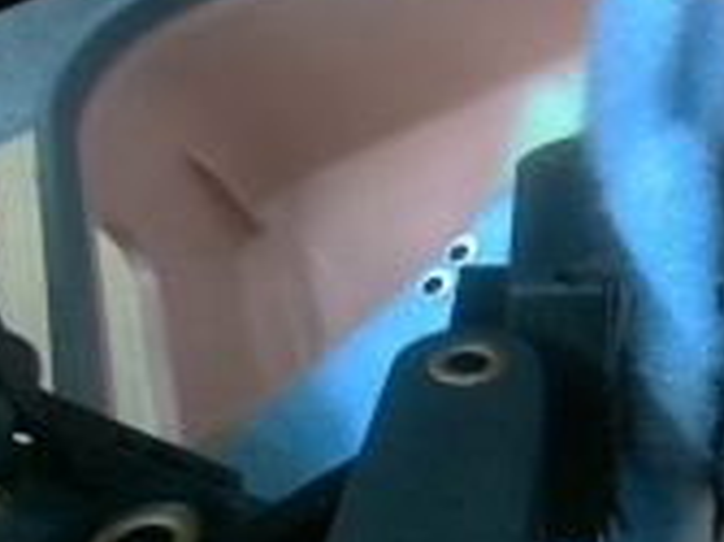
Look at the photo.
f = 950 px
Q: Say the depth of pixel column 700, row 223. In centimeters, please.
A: About 8.5 cm.
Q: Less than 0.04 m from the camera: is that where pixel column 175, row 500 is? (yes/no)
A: no
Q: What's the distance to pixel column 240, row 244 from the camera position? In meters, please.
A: I'd estimate 0.309 m.
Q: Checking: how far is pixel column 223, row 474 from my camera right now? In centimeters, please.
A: I'd say 10.2 cm.
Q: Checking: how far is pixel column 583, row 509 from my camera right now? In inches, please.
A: The camera is 3.2 in from pixel column 583, row 509.
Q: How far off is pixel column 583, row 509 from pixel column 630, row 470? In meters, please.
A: Straight line: 0.007 m.
